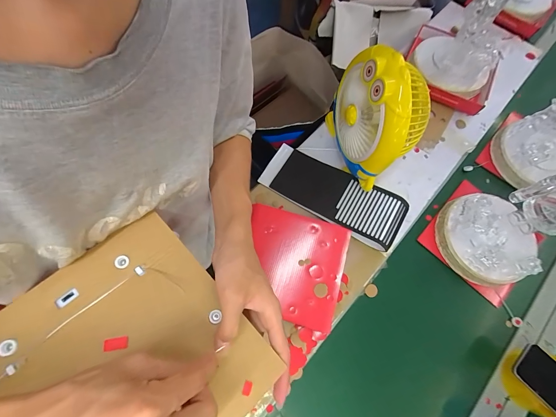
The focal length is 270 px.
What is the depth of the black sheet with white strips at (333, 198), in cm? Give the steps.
Endpoints: (268, 163), (400, 229)
Real size ≈ 35.3 cm
Size in the image = √((400 − 268)² + (229 − 163)²) = 148 px
Distance from the camera = focal length × real size / size in the image = 270 × 35.3 / 148 = 64.4 cm
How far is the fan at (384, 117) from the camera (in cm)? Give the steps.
Endpoints: (338, 149), (419, 71)
Real size ≈ 23.7 cm
Size in the image = √((419 − 338)² + (149 − 71)²) = 112 px
Distance from the camera = focal length × real size / size in the image = 270 × 23.7 / 112 = 57.1 cm
